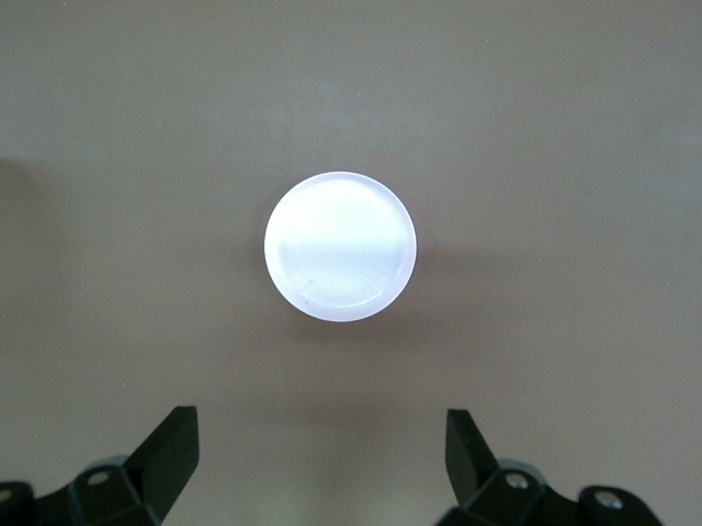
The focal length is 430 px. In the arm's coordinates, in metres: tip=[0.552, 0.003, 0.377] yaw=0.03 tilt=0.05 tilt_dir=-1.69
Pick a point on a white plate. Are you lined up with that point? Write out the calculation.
White plate: pixel (340, 247)
Spot straight below the gripper: (344, 262)
Offset right in the picture ≈ -0.004 m
Offset up in the picture ≈ 0.019 m
Picture right, in the arm's axes = (cos(yaw), sin(yaw)) = (cos(0.03), sin(0.03)) = (1.000, 0.030)
Picture up, in the arm's axes = (-sin(yaw), cos(yaw)) = (-0.030, 1.000)
Move = offset right * picture right + offset up * picture up = -0.004 * (1.000, 0.030) + 0.019 * (-0.030, 1.000) = (-0.005, 0.019) m
New position = tip + move = (0.552, 0.003) + (-0.005, 0.019) = (0.547, 0.022) m
Length of the move = sqrt((-0.005)^2 + 0.019^2) = 0.01965 m
Lined up (within 0.02 m)? 0.01965 < 0.02, so yes
